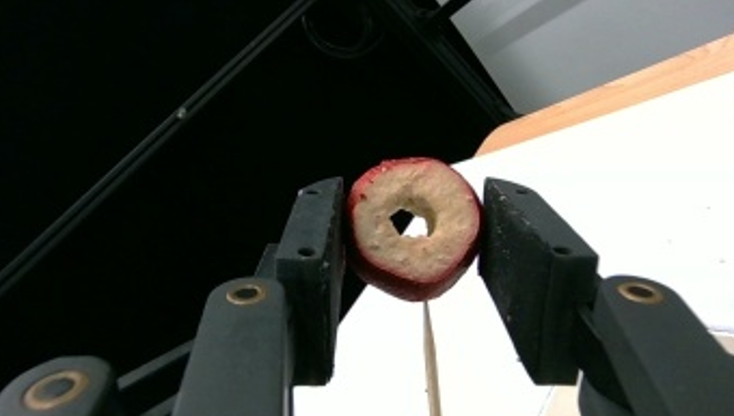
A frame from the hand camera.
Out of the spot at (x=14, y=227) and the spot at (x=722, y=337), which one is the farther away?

the spot at (x=14, y=227)

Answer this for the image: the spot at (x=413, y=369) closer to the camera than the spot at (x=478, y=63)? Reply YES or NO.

YES

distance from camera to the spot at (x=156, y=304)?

104.4 cm

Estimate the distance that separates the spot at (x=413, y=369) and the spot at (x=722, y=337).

22.6 cm

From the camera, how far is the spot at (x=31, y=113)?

95.6 cm

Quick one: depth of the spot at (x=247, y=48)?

116.0 cm

